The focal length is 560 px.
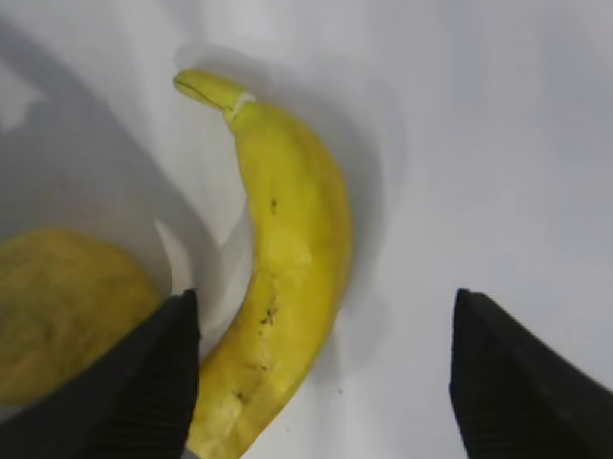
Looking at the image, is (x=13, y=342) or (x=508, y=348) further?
(x=13, y=342)

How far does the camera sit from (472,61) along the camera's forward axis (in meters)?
0.21

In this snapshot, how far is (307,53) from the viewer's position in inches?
8.33

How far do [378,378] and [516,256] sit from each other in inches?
2.97

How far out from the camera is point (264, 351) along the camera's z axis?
0.19m

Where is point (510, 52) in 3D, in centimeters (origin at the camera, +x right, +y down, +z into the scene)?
(7.5, -6.5, 20.4)

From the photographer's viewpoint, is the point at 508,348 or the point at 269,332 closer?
the point at 508,348

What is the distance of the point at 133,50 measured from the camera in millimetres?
218

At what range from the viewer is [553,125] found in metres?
0.21

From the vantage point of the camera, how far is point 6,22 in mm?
221

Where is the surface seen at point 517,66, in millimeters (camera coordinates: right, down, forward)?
(78, -60, 205)

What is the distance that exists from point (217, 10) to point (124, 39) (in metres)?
0.04

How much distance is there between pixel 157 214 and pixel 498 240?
0.14 metres

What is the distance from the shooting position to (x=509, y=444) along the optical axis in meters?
0.09

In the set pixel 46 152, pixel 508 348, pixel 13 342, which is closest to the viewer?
pixel 508 348

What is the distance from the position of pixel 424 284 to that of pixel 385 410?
0.06m

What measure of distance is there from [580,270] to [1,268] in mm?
210

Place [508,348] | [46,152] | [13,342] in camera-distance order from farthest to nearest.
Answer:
[46,152], [13,342], [508,348]

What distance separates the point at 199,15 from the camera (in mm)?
213

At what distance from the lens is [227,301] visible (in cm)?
23.6

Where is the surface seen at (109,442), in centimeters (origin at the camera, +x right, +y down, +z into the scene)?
(-2.6, 2.8, 7.6)

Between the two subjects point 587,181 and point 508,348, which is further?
point 587,181

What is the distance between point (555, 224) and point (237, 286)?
12.8 cm
